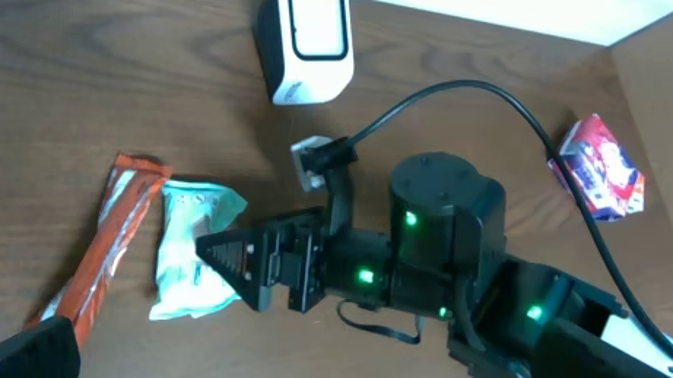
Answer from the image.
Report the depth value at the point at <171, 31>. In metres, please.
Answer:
0.481
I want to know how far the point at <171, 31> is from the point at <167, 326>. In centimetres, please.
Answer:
29.6
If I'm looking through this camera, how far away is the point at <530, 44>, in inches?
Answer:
33.6
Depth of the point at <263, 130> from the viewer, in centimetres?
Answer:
50.9
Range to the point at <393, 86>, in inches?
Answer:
25.1
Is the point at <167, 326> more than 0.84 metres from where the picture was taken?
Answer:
no
